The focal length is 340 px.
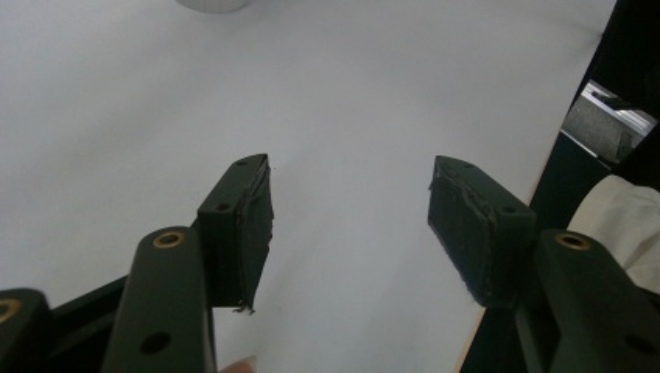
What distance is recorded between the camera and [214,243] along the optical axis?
78 mm

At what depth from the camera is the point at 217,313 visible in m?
0.15

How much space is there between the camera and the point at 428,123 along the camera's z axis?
237mm

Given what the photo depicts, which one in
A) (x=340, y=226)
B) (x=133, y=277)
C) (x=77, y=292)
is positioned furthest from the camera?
(x=340, y=226)

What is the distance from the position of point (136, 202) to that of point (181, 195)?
2.1 centimetres

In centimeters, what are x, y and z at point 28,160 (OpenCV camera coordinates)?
(-14.4, -1.2, 16.0)

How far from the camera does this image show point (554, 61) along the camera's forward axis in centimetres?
31.3

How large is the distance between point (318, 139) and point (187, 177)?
78 mm

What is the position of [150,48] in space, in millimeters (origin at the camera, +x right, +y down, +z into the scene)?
(-110, -84, 205)

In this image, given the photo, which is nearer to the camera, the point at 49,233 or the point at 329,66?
the point at 49,233

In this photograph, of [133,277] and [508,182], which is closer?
[133,277]

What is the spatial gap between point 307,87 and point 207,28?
0.254ft

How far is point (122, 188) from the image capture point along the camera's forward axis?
16.5 cm

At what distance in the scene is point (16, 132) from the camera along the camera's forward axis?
16.4cm

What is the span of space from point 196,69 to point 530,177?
23.6cm

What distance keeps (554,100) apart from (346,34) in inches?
7.35

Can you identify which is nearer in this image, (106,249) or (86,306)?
(86,306)

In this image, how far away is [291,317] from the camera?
159mm

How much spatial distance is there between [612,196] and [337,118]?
0.974ft

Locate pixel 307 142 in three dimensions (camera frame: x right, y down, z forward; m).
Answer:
(-0.014, -0.027, 0.204)

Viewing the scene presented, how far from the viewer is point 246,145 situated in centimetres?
19.3

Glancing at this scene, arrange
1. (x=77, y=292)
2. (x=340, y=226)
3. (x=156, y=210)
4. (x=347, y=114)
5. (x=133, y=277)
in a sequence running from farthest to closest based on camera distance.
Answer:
(x=347, y=114), (x=340, y=226), (x=156, y=210), (x=77, y=292), (x=133, y=277)

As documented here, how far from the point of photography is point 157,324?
54 mm
